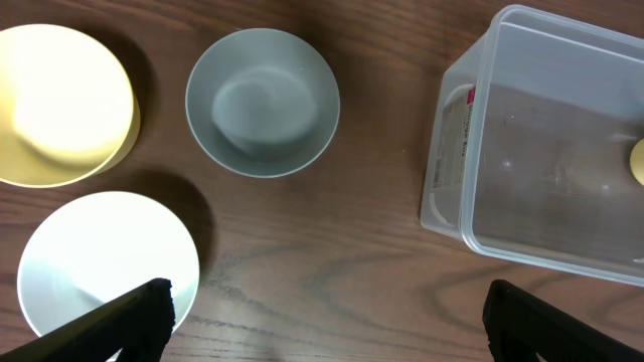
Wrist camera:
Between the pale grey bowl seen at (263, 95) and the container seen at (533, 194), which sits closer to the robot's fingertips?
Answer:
The pale grey bowl.
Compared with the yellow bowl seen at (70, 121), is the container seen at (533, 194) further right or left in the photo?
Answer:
Right.
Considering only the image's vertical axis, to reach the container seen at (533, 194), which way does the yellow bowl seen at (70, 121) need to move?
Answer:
Down.
